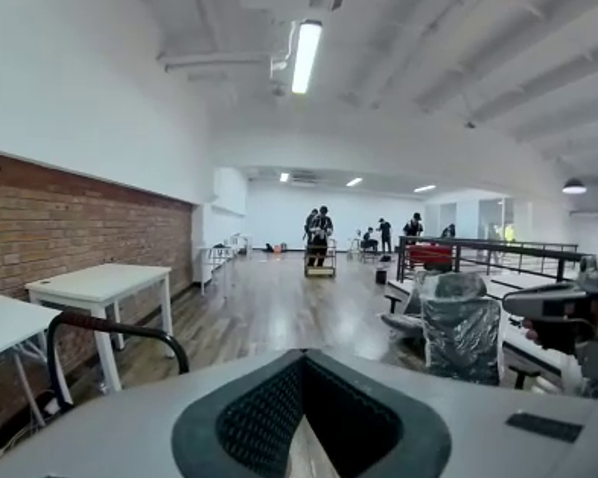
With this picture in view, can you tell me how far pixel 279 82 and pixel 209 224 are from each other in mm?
2550

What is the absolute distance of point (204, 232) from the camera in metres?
3.650

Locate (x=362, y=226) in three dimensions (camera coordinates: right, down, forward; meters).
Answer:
(1.714, -0.349, 6.022)

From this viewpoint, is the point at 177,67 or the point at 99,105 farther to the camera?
the point at 177,67

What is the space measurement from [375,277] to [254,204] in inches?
135.22

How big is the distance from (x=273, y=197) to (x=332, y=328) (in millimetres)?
4134

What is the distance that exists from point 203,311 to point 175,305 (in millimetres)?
444

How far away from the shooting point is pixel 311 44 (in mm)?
1759

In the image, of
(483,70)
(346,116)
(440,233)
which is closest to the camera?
(483,70)

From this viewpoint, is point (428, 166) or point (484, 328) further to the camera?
point (428, 166)

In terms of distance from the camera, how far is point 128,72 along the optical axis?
4.430ft

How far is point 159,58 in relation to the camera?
171.3cm

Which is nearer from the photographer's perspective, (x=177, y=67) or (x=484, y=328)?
(x=484, y=328)

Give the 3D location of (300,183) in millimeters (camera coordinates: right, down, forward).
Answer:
(40, -1443, 5843)

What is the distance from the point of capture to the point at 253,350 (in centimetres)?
186.9

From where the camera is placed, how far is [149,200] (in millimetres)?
2222

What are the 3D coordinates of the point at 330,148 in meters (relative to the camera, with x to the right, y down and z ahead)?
(0.544, -1.546, 3.740)

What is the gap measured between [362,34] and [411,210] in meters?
4.620

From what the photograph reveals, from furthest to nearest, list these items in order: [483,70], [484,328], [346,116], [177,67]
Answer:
[346,116] > [483,70] > [177,67] > [484,328]

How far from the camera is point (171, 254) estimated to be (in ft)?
9.228

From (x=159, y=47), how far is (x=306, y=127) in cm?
252.6

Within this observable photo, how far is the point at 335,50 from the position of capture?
2.470m

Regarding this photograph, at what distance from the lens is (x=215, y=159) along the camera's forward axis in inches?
142.36
